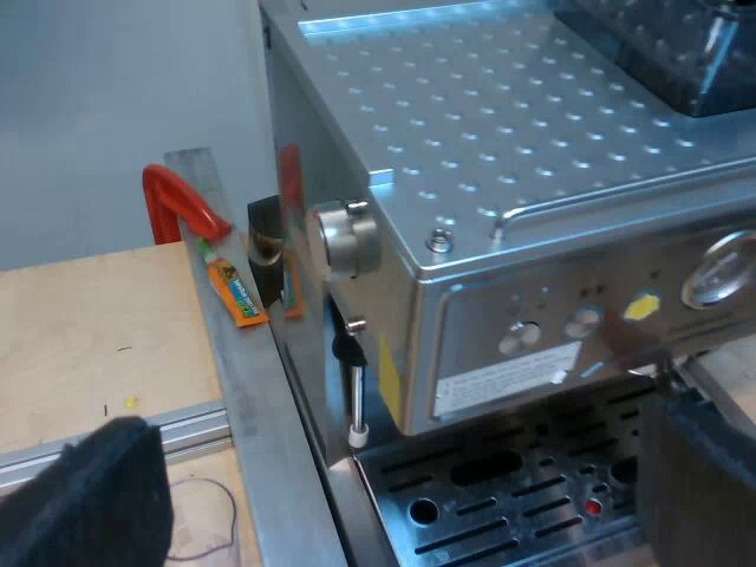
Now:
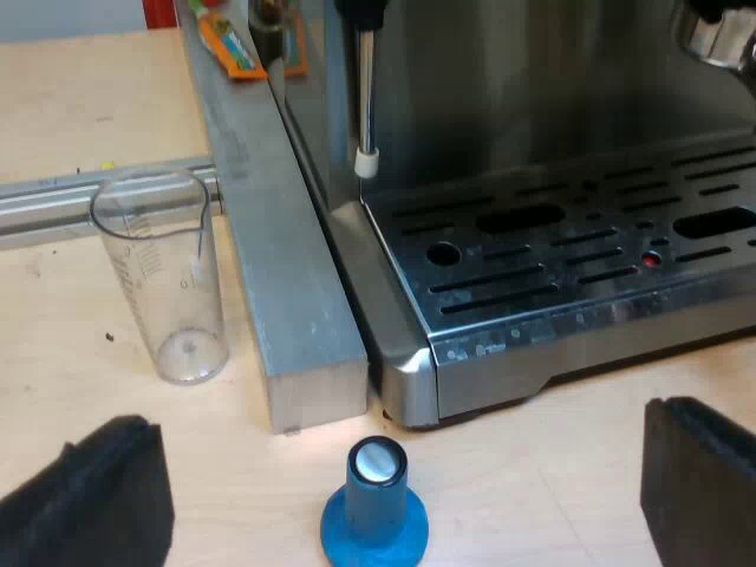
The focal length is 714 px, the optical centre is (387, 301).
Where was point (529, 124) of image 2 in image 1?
hidden
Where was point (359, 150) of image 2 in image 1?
[352, 428]
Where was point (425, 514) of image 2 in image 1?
out of view
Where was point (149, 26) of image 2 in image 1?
[157, 241]
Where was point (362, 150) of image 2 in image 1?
[354, 429]
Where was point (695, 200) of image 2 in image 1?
[629, 440]
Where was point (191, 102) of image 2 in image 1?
[200, 324]
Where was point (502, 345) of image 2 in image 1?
out of view
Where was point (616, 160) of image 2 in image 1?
[563, 400]
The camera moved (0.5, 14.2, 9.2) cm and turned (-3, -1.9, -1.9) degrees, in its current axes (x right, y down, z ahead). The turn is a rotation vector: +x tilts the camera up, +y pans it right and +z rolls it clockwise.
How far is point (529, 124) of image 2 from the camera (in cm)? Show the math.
In image 1: hidden, so can't triangulate
Depth ≈ 42.7 cm
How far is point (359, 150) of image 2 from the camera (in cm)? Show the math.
In image 1: (352, 428)
Lens distortion: small
Without the rotation = (352, 428) rotated by (3, 1.9, 1.9) degrees = (372, 389)
Shift in y = 389 - 150 = 239 px
Pixels from centre = 389 - 301 = 88 px
Depth = (focal length × move down - pixels from centre × move ahead) / shift = (714 × 14.2 - 88 × 9.2) / 239 = (10138.8 - 809.6) / 239 = 9329.2 / 239 = 39.0 cm
